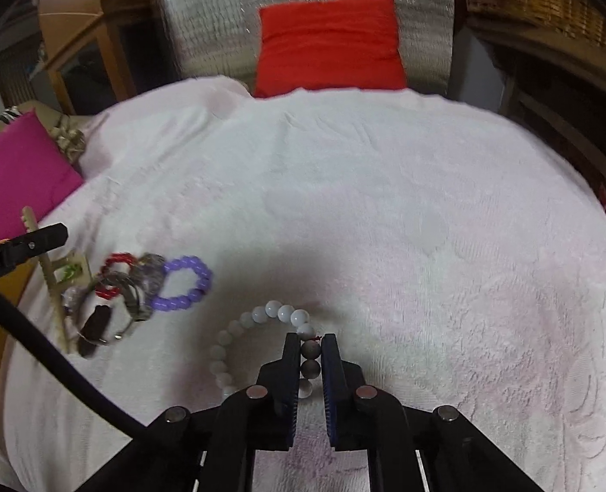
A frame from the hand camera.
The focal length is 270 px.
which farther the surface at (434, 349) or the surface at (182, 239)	the surface at (182, 239)
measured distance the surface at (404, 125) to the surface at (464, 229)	9 in
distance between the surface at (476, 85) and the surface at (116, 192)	43 in
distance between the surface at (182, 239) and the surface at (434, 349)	8 in
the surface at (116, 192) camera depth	12 in
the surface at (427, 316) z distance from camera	6 in
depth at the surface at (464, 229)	8 in
